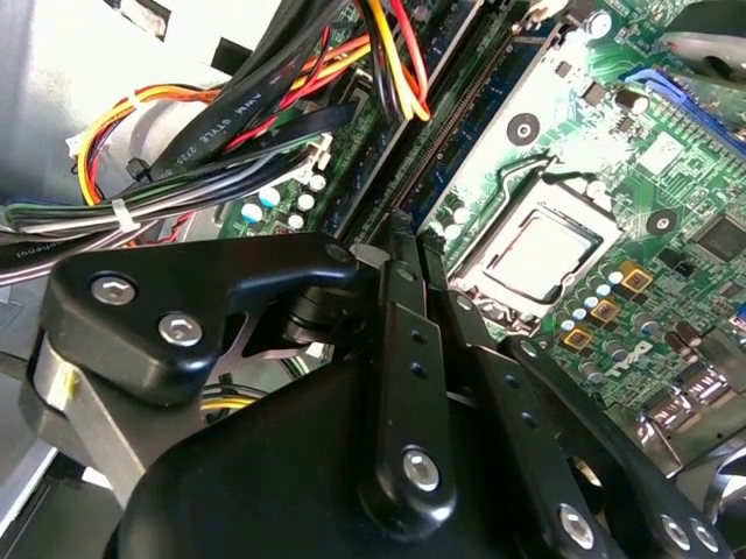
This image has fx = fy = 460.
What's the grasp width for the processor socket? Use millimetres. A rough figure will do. Around 55 millimetres across.
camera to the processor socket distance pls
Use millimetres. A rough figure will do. Maybe 184 millimetres.
